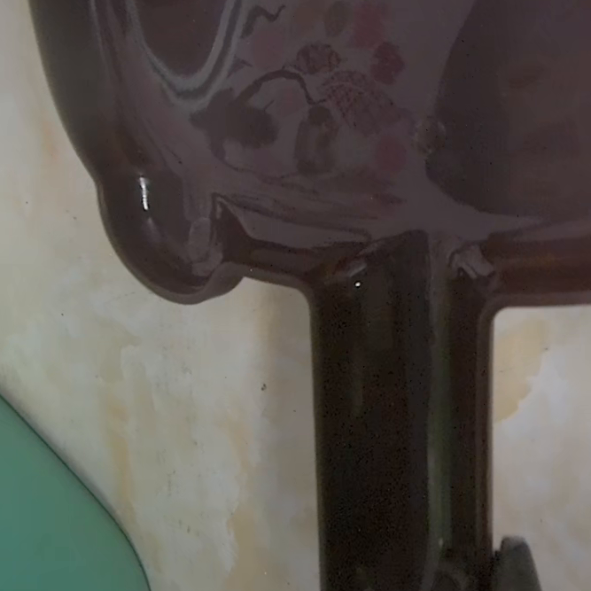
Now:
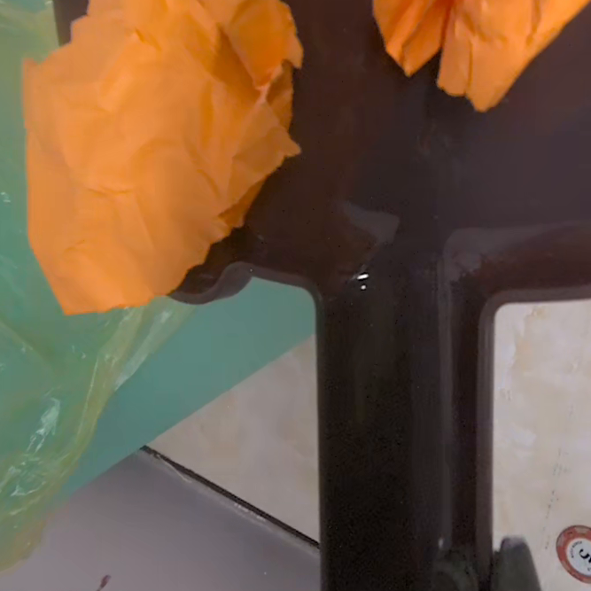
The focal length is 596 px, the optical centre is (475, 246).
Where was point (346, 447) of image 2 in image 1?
moved
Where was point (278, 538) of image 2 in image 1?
out of view
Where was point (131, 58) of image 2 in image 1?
out of view
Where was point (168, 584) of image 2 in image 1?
out of view
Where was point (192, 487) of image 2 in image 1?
out of view
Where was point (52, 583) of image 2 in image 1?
out of view
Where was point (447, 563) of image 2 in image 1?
on the gripper
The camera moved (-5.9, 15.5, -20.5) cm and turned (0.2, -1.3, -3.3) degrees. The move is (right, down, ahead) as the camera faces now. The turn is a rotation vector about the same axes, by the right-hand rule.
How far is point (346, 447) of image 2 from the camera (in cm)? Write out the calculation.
Match in image 1: it moved, so can't triangulate
Depth ≈ 9.4 cm
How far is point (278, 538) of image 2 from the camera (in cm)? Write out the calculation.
Match in image 1: out of view, so can't triangulate
Depth ≈ 55.0 cm
